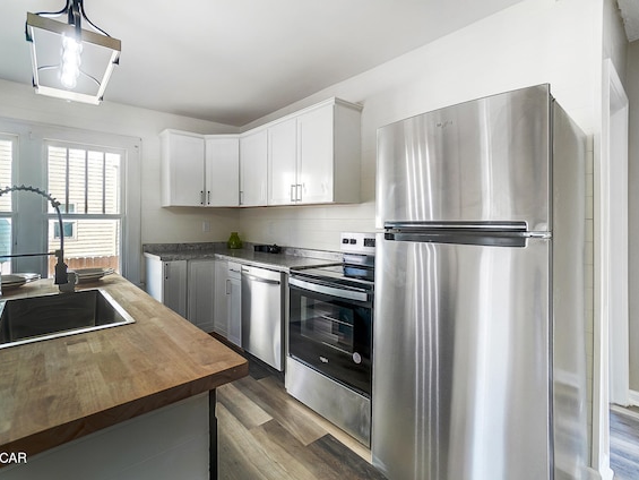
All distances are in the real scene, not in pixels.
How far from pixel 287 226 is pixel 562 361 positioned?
267 cm

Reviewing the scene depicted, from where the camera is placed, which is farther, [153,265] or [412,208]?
[153,265]

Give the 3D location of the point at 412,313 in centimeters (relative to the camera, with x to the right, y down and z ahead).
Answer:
(43, 34, 154)

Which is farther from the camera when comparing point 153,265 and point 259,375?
point 153,265

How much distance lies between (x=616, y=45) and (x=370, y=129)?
1521mm

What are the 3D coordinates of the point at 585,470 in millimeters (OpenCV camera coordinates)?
(1237, 1076, 1597)

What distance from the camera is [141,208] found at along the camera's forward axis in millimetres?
3578

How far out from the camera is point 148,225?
364 centimetres

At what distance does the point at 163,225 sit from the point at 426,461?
3.43m

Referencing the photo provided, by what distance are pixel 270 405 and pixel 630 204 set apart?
9.55 feet

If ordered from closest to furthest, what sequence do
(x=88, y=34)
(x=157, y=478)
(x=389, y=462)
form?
(x=157, y=478) → (x=88, y=34) → (x=389, y=462)

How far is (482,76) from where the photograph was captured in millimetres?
2091

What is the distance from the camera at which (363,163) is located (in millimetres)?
2777

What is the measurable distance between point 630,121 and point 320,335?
2636 mm

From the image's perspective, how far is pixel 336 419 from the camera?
2.05 meters

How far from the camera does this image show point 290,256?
3402 millimetres

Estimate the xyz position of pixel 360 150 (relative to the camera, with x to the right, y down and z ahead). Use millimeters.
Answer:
(339, -764, 2805)

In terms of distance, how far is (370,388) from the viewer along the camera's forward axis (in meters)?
1.86

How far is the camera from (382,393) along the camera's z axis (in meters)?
1.68

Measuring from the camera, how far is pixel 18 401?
64 centimetres

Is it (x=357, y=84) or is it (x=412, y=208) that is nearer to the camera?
(x=412, y=208)

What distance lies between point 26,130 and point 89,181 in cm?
65

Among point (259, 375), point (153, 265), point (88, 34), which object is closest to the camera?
point (88, 34)
